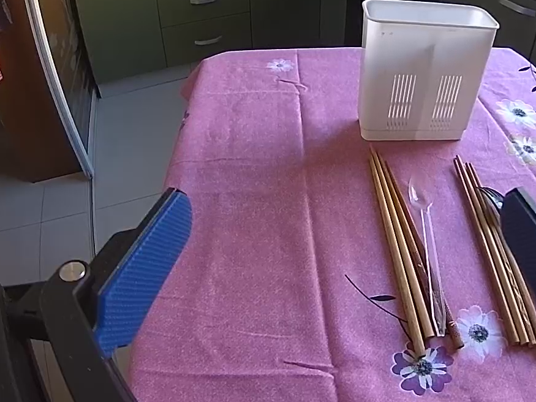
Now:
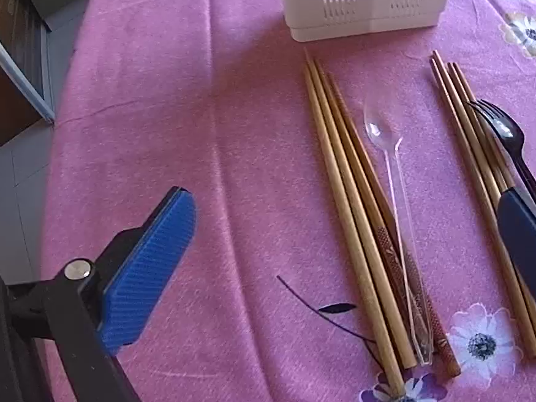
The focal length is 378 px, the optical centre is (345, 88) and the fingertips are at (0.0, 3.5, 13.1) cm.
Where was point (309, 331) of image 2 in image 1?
[362, 310]
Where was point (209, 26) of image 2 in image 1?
[300, 119]
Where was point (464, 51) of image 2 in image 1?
[477, 157]
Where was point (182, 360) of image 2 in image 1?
[266, 324]
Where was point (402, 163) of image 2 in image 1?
[431, 218]
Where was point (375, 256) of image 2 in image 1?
[410, 267]
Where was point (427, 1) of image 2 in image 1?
[455, 123]
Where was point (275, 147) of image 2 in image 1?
[348, 201]
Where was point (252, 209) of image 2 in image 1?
[330, 235]
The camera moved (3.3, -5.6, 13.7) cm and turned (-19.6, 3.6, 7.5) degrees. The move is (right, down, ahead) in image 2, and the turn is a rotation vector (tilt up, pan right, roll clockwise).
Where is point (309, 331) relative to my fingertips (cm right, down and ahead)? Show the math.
In image 1: (362, 310)
Lens distortion: large, but it has little effect on this depth
Corrected for the turn = (362, 310) rotated by (19.6, -3.6, -7.5) degrees = (355, 158)
Shift in y = 158 - 331 = -173 px
Pixels from centre = 158 - 88 = 70 px
Depth = (focal length * move down - pixels from centre * move ahead) / shift = (378 * (-5.6) - 70 * 13.7) / (-173) = (-2116.8 - 959) / (-173) = -3075.8 / (-173) = 17.8 cm
Right of the camera ~ -2.0 cm
Down from the camera ~ 13.5 cm
From the fingertips = (right, down, depth) - fingertips = (-2.0, 13.5, 17.8) - (0.0, 3.5, 13.1) = (-2.0, 10.0, 4.7) cm
If I closed now, would that point be between the fingertips? no
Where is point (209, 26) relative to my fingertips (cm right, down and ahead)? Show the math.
In image 1: (300, 119)
Lens distortion: too large to triangulate
Depth ~ 32.9 cm
Right of the camera ~ -12.5 cm
Down from the camera ~ -5.8 cm
From the fingertips = (right, down, depth) - fingertips = (-12.5, -5.8, 32.9) - (0.0, 3.5, 13.1) = (-12.5, -9.3, 19.8) cm
If I closed now, would that point be between the fingertips? no
